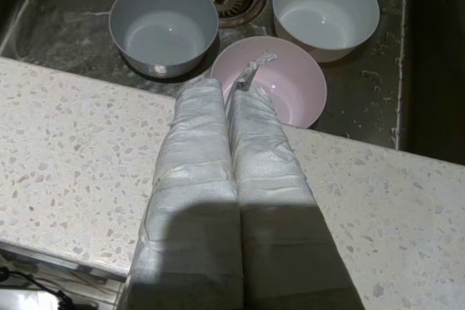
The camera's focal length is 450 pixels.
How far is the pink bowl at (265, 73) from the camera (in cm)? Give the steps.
True size ≈ 12.8 cm
Edges: (219, 55), (326, 98)
Size in the image = sqrt((326 - 219)^2 + (98 - 55)^2) = 115 px
Depth = focal length * true size / size in the image = 450 * 12.8 / 115 = 50.1 cm
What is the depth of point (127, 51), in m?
0.528
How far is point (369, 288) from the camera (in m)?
0.205
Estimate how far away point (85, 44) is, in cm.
53.7
